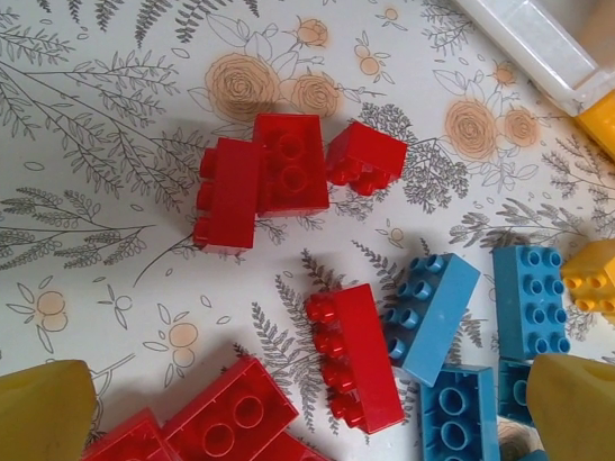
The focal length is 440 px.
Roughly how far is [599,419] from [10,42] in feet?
0.830

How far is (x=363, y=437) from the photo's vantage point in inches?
8.83

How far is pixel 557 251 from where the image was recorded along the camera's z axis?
26.0cm

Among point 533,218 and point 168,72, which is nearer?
point 168,72

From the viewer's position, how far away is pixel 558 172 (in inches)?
11.73

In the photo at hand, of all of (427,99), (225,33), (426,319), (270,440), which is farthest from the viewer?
(427,99)

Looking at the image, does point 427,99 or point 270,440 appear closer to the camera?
point 270,440

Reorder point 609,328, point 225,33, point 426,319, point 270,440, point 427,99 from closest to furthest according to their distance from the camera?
point 270,440 → point 426,319 → point 225,33 → point 427,99 → point 609,328

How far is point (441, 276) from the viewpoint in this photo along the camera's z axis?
21.9cm

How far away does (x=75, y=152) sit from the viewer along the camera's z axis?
0.199 meters

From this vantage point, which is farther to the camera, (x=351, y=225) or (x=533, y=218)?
(x=533, y=218)

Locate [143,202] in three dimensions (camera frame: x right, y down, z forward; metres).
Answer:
(-0.078, -0.013, 0.206)

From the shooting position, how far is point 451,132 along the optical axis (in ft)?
0.896

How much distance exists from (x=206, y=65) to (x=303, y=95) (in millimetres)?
54

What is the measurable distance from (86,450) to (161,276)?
0.077 metres

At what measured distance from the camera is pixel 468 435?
0.211m

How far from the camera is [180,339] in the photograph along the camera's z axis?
203mm

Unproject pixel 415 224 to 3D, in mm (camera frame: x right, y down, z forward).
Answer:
(62, -4, 254)

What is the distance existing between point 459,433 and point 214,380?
12.4 centimetres

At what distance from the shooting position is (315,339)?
0.715ft

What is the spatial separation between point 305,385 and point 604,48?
264mm

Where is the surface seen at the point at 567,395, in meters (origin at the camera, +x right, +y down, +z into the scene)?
(0.048, 0.030, 0.082)
